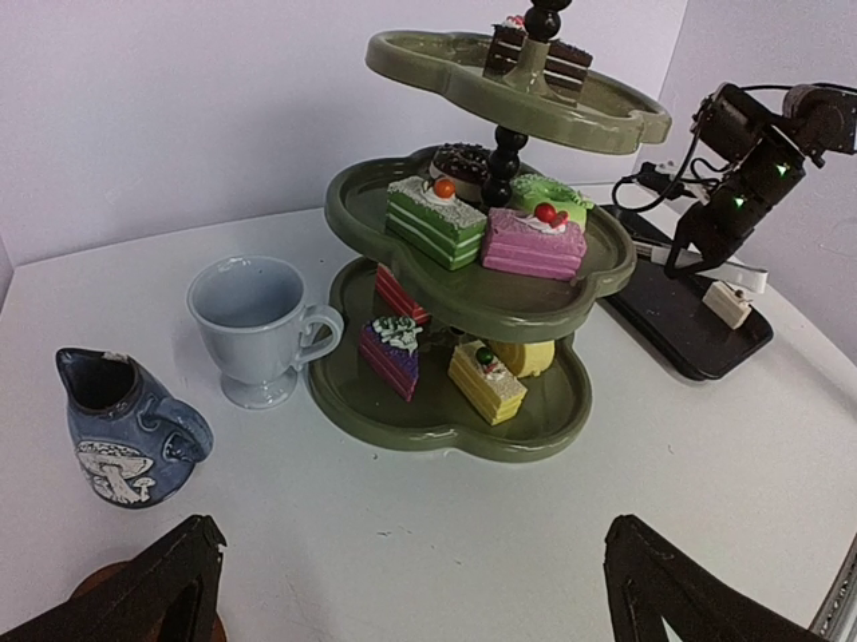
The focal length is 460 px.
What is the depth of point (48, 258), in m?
0.452
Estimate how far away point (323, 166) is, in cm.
57.5
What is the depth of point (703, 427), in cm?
38.4
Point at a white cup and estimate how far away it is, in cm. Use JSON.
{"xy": [251, 313], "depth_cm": 34.1}
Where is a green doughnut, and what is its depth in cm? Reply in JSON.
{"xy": [533, 190], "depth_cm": 32.9}
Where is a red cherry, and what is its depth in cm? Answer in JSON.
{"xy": [545, 213], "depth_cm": 27.8}
